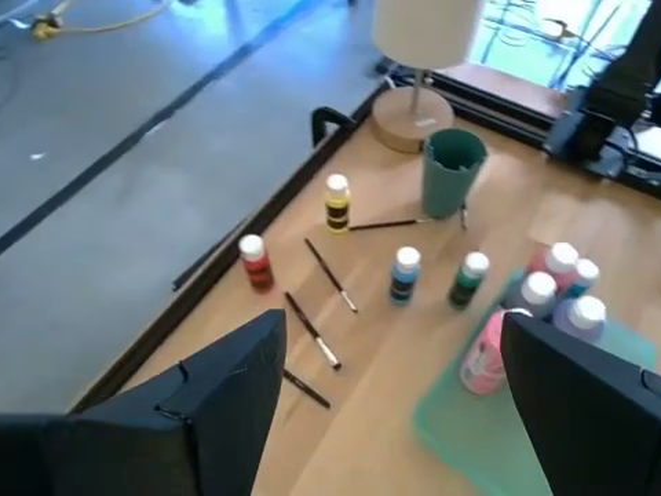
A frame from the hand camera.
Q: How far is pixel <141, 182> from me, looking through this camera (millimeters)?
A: 1882 millimeters
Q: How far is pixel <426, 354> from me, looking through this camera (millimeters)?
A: 567 millimeters
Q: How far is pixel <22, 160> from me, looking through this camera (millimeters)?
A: 1960 millimeters
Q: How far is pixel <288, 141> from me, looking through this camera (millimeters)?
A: 2013 millimeters
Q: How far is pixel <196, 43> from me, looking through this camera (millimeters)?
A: 2438 millimeters
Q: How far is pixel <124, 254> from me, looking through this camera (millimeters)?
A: 1681 millimeters
